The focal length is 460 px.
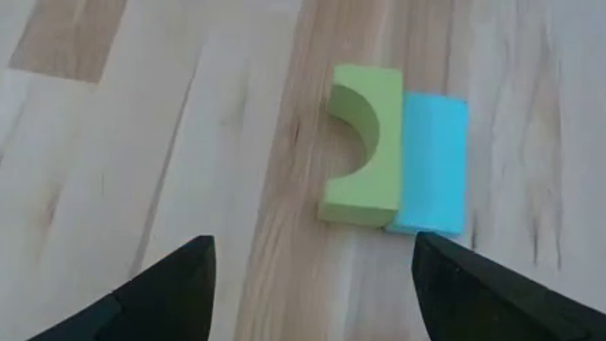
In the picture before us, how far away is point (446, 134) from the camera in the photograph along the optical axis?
0.656ft

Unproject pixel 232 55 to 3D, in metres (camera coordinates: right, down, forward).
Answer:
(-0.035, -0.056, 0.223)

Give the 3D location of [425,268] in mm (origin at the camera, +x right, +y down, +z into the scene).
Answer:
(26, 21, 100)

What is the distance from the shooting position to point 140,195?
197mm

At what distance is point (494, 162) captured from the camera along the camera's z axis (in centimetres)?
21.5

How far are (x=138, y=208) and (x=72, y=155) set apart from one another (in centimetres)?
4.1

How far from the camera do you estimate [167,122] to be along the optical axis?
0.686 feet

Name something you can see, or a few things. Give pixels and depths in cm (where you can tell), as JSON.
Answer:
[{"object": "light blue block", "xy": [432, 163], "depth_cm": 19.5}, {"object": "light green arch block", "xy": [364, 145]}]

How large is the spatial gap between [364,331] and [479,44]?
15.1cm

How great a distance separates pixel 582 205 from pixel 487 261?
0.499 ft

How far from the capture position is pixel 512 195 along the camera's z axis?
0.690 ft

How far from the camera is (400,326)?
188mm

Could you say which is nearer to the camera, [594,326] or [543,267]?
[594,326]

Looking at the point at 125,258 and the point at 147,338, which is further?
the point at 125,258

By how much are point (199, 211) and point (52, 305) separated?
0.071 m

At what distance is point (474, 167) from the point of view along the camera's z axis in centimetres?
21.3

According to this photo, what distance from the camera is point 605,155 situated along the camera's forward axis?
22.0cm

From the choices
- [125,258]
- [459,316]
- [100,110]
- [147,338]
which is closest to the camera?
[147,338]
